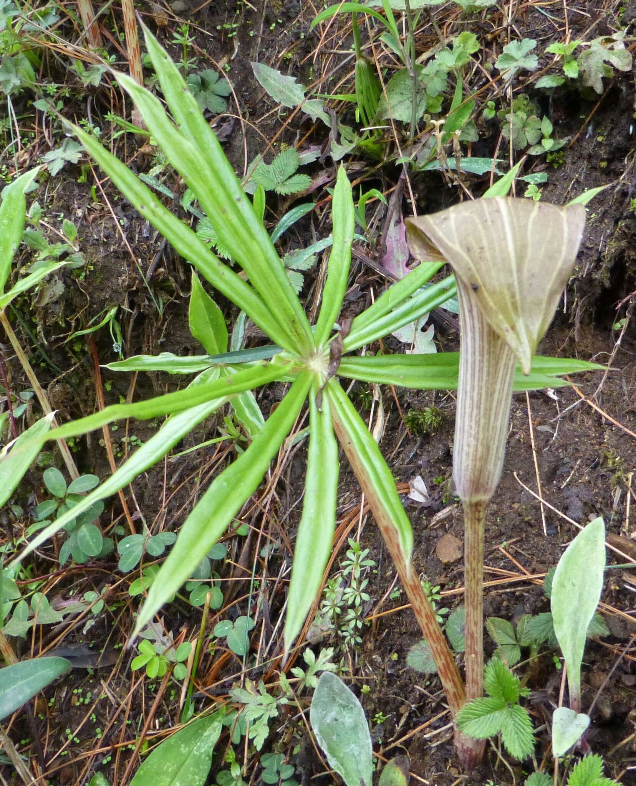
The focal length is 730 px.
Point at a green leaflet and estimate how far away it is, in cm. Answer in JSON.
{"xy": [217, 189], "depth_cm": 26.2}
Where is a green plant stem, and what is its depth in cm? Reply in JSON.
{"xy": [407, 580], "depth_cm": 26.4}
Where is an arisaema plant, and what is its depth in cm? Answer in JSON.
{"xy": [279, 361], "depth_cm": 26.4}
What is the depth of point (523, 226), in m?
0.185
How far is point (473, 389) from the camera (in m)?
0.226
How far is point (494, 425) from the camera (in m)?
0.229
